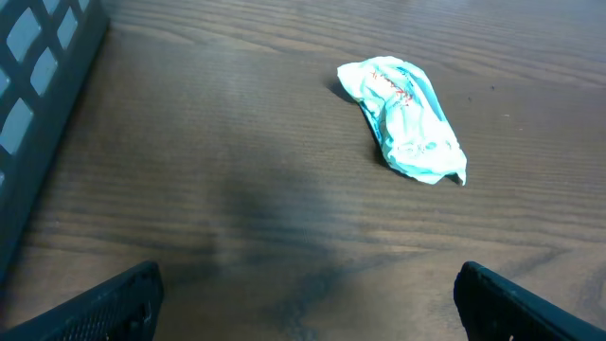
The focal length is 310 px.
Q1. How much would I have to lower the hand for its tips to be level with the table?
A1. about 86 millimetres

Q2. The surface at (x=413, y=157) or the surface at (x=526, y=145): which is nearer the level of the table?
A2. the surface at (x=526, y=145)

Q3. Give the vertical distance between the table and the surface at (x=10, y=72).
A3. about 68 millimetres

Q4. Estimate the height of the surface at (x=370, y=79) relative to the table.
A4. about 31 millimetres

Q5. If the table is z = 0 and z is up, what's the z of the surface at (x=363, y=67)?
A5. about 34 millimetres

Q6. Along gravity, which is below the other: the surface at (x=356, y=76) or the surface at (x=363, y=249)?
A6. the surface at (x=363, y=249)

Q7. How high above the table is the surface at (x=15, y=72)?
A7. about 66 millimetres

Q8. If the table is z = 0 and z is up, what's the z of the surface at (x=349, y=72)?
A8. about 31 millimetres

